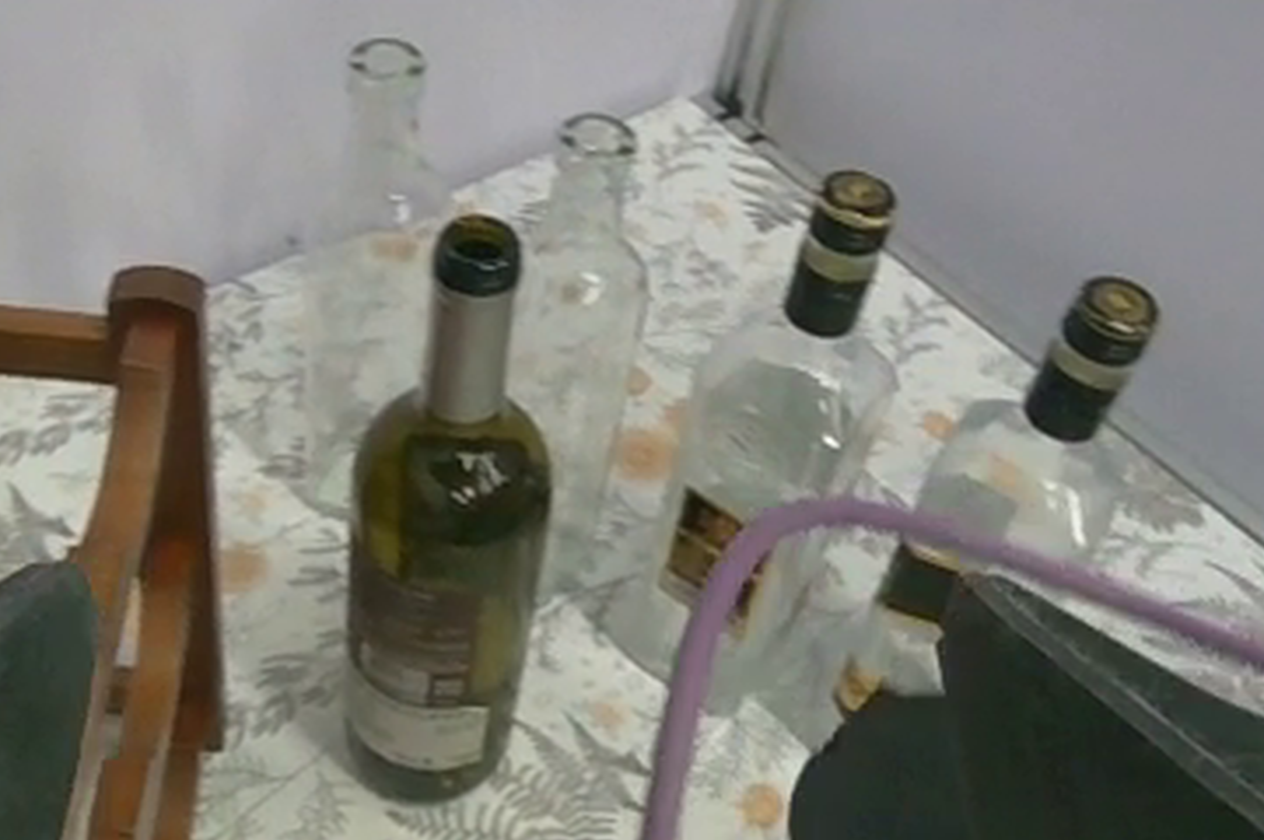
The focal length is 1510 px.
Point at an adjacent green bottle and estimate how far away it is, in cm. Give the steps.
Location: (449, 463)
Endpoints: (357, 502), (549, 513)
Size in the image = sqrt((549 - 357)^2 + (513 - 502)^2) = 192 px
Actual size: about 6.8 cm
Distance from the camera = focal length * actual size / size in the image = 1510 * 6.8 / 192 = 53.5 cm
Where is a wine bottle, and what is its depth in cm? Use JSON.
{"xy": [793, 386], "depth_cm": 56.4}
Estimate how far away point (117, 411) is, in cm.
45.6
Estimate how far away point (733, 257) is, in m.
0.932
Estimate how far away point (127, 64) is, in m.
0.736
